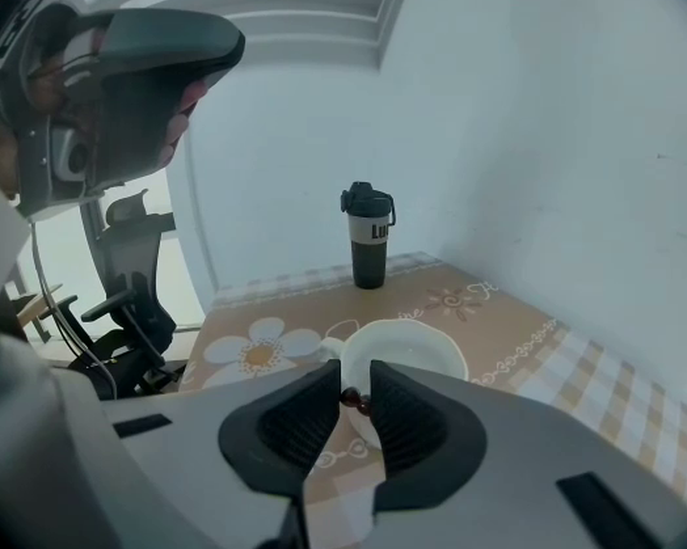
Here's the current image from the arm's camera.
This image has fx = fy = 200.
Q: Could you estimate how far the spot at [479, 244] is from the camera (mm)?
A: 448mm.
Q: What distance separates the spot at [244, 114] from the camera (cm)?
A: I'd say 69.1cm.
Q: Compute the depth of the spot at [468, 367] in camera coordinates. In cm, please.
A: Looks like 22.3cm.
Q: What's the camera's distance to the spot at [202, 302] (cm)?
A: It's 100.2cm away.
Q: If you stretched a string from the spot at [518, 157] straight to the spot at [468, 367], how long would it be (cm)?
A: Roughly 42.7cm.
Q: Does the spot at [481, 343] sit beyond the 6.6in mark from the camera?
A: Yes
